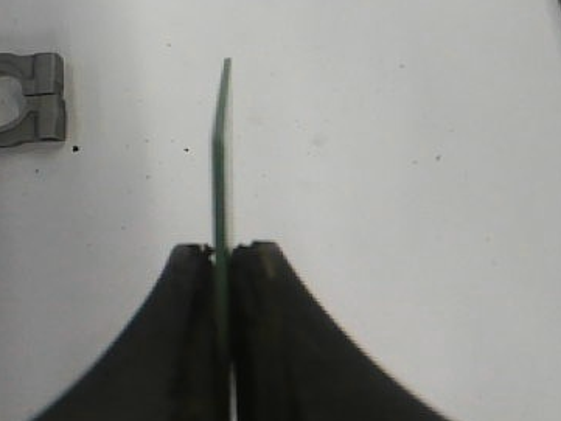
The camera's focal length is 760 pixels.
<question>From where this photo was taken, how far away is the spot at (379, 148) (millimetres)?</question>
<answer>Approximately 318 millimetres.</answer>
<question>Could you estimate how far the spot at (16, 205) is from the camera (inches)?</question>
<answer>Approximately 12.5 inches.</answer>
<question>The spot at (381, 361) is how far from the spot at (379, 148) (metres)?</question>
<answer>Approximately 0.084 metres.</answer>
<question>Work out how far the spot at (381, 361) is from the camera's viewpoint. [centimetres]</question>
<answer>Approximately 31.0 centimetres.</answer>
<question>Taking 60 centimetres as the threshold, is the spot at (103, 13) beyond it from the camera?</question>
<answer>No.</answer>
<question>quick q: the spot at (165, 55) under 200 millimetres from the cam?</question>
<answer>No.</answer>
